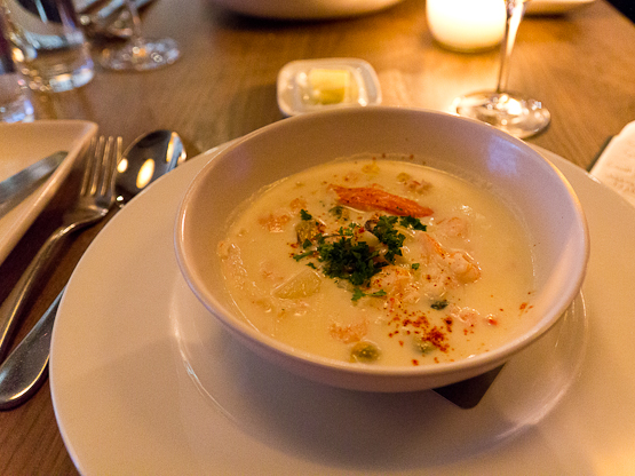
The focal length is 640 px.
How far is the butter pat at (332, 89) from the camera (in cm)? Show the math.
Opposite edges: (308, 85), (351, 85)
Physical size: about 3.2 cm
Size in the image = 351 - 308 = 43 px
Distance = focal length * physical size / size in the image = 640 * 3.2 / 43 = 47.6 cm
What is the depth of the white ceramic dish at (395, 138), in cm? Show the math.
Opposite edges: (174, 249), (590, 249)
Physical size: about 21.3 cm
Size in the image = 590 - 174 = 416 px
Distance = focal length * physical size / size in the image = 640 * 21.3 / 416 = 32.8 cm
